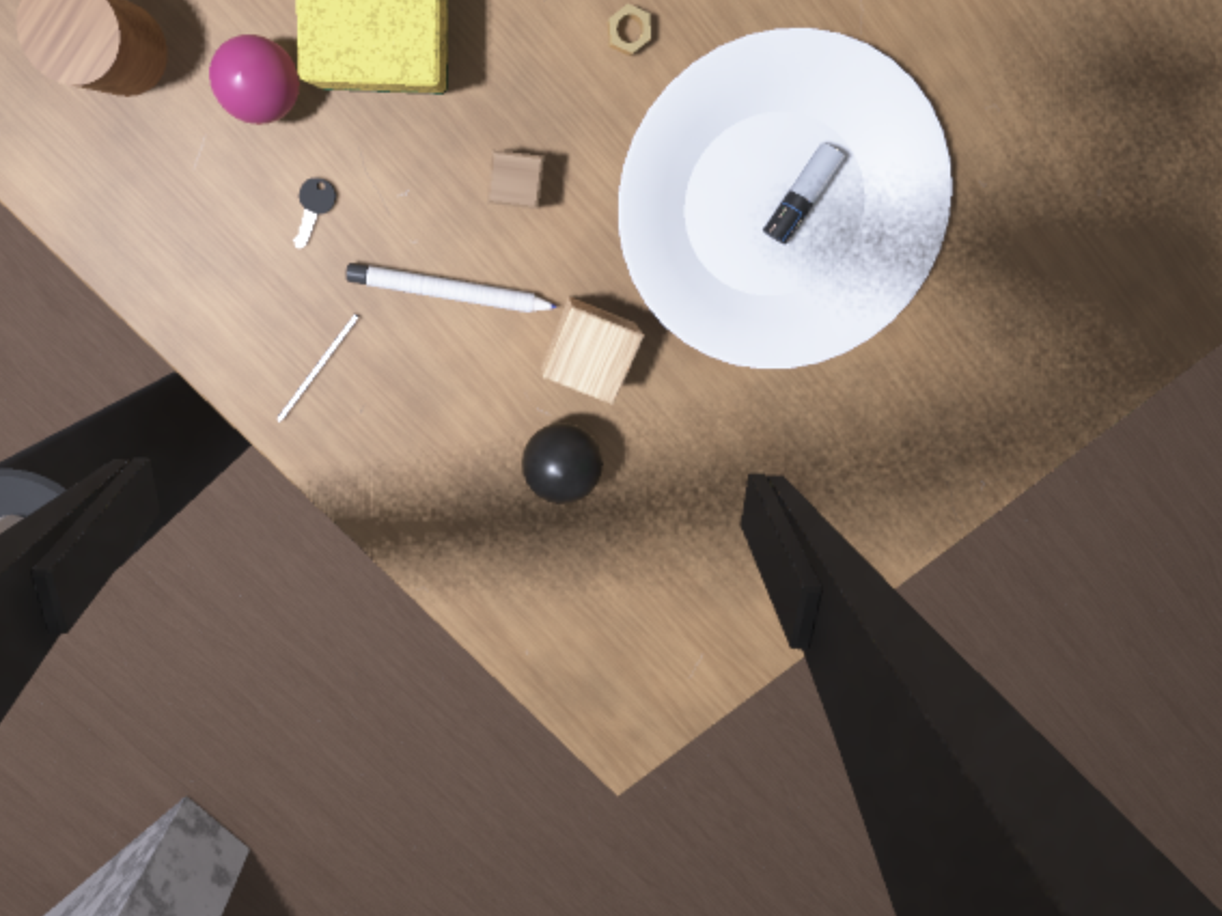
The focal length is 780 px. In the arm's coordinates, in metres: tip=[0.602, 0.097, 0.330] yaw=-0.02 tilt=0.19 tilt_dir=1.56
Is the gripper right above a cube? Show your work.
Cube: at (591, 350)
Where the gripper would land: (511, 267)
Offset right in the image ≈ 0.041 m
Offset up in the image ≈ -0.035 m
Image right, in the arm's axes = (cos(yaw), sin(yaw)) = (cos(-0.02), sin(-0.02)) = (1.000, -0.020)
Image up, in the arm's axes = (-sin(yaw), cos(yaw)) = (0.020, 1.000)
Move = offset right × image right + offset up × image up = 0.041 × (1.000, -0.020) + (-0.035) × (0.020, 1.000) = (0.040, -0.036) m
Goal = tip + move = (0.602, 0.097) + (0.040, -0.036) = (0.642, 0.061) m
Distance to move = √(0.040² + (-0.036)²) = 0.054 m
Lined up (within 0.02 m)? 0.054 ≥ 0.02, so no
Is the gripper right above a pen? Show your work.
Pen: at (445, 287)
Where the gripper would land: (511, 267)
Offset right in the image ≈ -0.034 m
Offset up in the image ≈ -0.011 m
Image right, in the arm's axes = (cos(yaw), sin(yaw)) = (cos(-0.02), sin(-0.02)) = (1.000, -0.020)
Image up, in the arm's axes = (-sin(yaw), cos(yaw)) = (0.020, 1.000)
Move = offset right × image right + offset up × image up = -0.034 × (1.000, -0.020) + (-0.011) × (0.020, 1.000) = (-0.034, -0.010) m
Goal = tip + move = (0.602, 0.097) + (-0.034, -0.010) = (0.568, 0.087) m
Distance to move = √((-0.034)² + (-0.010)²) = 0.035 m
Lined up (within 0.02 m)? 0.035 ≥ 0.02, so no
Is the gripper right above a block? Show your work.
Block: at (516, 179)
Where the gripper would land: (511, 267)
Offset right in the image ≈ 0.002 m
Offset up in the image ≈ 0.044 m
Image right, in the arm's axes = (cos(yaw), sin(yaw)) = (cos(-0.02), sin(-0.02)) = (1.000, -0.020)
Image up, in the arm's axes = (-sin(yaw), cos(yaw)) = (0.020, 1.000)
Move = offset right × image right + offset up × image up = 0.002 × (1.000, -0.020) + 0.044 × (0.020, 1.000) = (0.003, 0.044) m
Goal = tip + move = (0.602, 0.097) + (0.003, 0.044) = (0.605, 0.141) m
Distance to move = √(0.003² + 0.044²) = 0.044 m
Lined up (within 0.02 m)? 0.044 ≥ 0.02, so no
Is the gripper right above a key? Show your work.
Key: at (313, 205)
Where the gripper would land: (511, 267)
Offset right in the image ≈ -0.102 m
Offset up in the image ≈ 0.029 m
Image right, in the arm's axes = (cos(yaw), sin(yaw)) = (cos(-0.02), sin(-0.02)) = (1.000, -0.020)
Image up, in the arm's axes = (-sin(yaw), cos(yaw)) = (0.020, 1.000)
Move = offset right × image right + offset up × image up = -0.102 × (1.000, -0.020) + 0.029 × (0.020, 1.000) = (-0.101, 0.031) m
Goal = tip + move = (0.602, 0.097) + (-0.101, 0.031) = (0.501, 0.128) m
Distance to move = √((-0.101)² + 0.031²) = 0.106 m
Lined up (within 0.02 m)? 0.106 ≥ 0.02, so no
